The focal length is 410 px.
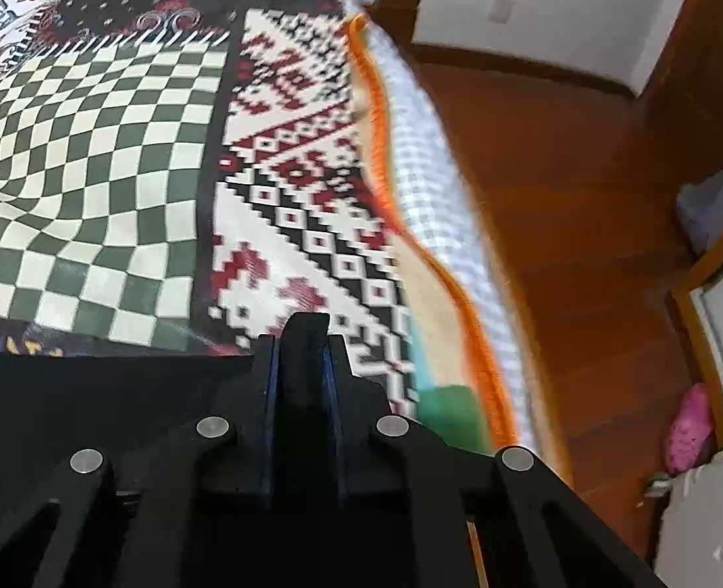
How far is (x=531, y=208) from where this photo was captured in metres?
0.97

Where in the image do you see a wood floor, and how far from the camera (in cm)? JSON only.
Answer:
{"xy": [570, 223], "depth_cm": 96.7}

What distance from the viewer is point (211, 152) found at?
0.16m

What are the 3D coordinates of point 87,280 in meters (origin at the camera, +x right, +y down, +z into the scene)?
(-0.101, -0.003, 0.126)

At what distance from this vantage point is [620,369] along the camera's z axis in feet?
2.56

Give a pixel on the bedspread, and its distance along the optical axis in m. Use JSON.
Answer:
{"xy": [43, 182], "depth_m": 0.139}

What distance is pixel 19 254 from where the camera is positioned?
0.399ft

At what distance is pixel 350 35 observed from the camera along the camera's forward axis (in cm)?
24.2

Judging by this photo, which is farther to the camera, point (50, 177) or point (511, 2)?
point (511, 2)

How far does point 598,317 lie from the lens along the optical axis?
83.9 centimetres

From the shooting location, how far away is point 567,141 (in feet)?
3.81

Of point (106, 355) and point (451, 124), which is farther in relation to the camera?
point (451, 124)

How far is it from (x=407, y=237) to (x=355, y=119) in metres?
0.09

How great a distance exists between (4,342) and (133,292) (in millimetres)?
57

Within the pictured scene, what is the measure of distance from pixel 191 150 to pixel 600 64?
6.240ft

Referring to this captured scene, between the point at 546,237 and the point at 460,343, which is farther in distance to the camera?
the point at 546,237

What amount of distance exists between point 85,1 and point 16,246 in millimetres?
262

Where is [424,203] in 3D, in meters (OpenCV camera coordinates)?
(0.047, -0.065, 0.290)

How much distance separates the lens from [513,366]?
0.28m
